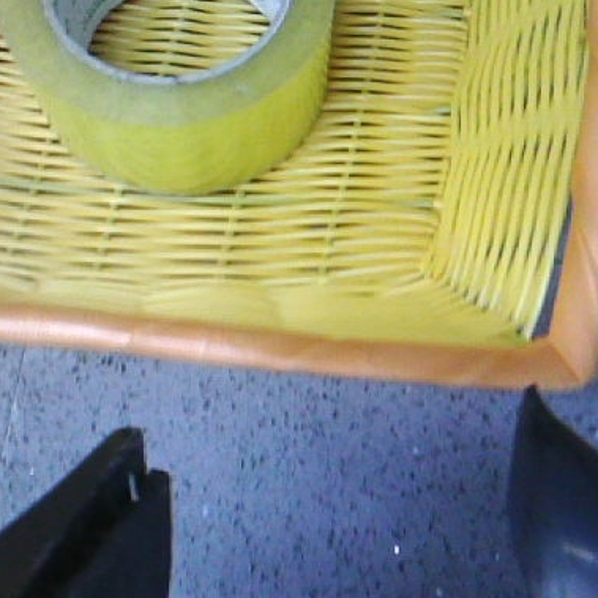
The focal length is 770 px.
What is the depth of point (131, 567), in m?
0.099
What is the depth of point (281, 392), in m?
0.268
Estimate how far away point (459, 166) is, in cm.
28.1
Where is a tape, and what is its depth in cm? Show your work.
Position in the image: (202, 131)
Opposite edges: (11, 50), (328, 50)
Apparent span = 328 − 11 = 317 px
Real span ≈ 10.1 cm
Distance from the camera = focal length × real span ÷ apparent span = 770 × 10.1 ÷ 317 = 24.5 cm
